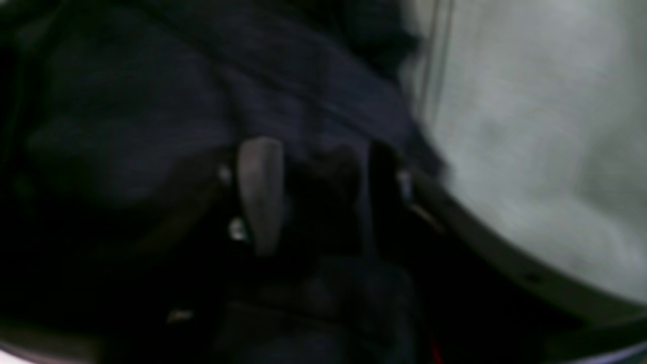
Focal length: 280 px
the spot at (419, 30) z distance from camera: 14.5cm
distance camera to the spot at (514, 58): 14.9cm
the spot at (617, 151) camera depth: 15.1cm
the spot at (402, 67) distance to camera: 13.3cm
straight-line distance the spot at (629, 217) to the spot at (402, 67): 15.3cm
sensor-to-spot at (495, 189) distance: 14.9cm
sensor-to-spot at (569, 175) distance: 15.0cm
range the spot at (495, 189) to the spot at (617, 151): 7.3cm
